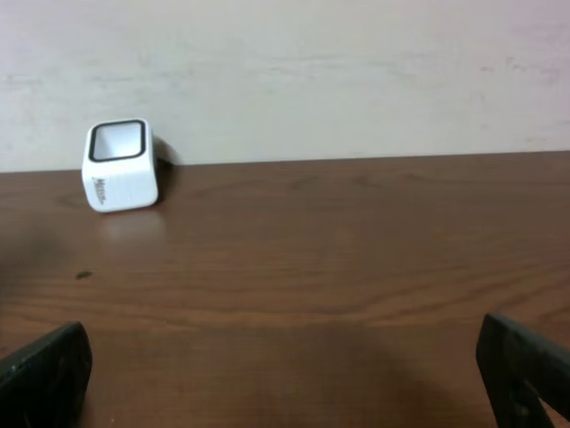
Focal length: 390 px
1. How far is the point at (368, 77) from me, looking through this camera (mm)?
538 millimeters
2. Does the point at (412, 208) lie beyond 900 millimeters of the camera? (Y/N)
N
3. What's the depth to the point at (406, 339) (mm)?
301 millimeters
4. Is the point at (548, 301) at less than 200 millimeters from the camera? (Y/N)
N
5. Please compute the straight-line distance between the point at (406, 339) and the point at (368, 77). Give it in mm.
373 millimeters
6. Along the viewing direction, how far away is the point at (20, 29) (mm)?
508 millimeters
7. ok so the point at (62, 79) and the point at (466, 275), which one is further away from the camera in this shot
the point at (62, 79)
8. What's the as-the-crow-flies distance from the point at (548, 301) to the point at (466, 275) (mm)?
66 millimeters
